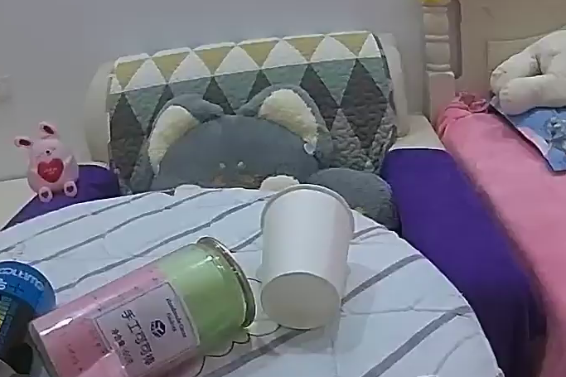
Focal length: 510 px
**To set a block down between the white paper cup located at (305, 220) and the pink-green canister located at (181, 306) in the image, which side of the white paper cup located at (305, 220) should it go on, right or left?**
left

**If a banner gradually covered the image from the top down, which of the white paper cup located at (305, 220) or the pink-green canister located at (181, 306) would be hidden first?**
the white paper cup

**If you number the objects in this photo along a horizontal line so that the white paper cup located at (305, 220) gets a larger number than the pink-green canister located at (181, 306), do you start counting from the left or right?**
left

